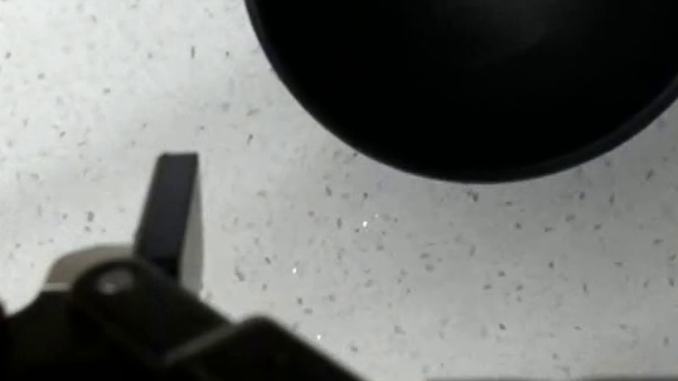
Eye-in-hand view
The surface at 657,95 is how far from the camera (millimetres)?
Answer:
221
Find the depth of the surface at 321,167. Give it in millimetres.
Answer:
298
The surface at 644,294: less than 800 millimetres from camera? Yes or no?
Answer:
yes
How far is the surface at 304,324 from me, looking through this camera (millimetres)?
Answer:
314
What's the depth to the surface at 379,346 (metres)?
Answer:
0.32
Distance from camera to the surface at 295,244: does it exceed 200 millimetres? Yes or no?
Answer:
yes
